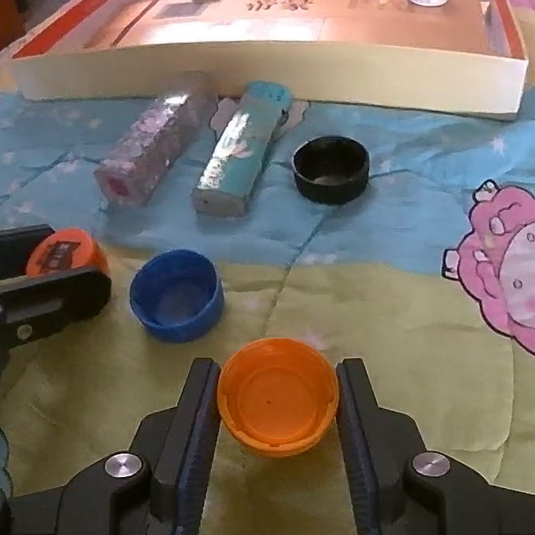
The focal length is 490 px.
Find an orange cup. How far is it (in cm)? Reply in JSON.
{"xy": [275, 388], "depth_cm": 11.7}
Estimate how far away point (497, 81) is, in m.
0.20
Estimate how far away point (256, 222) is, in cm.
18.5
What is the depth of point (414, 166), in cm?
19.4
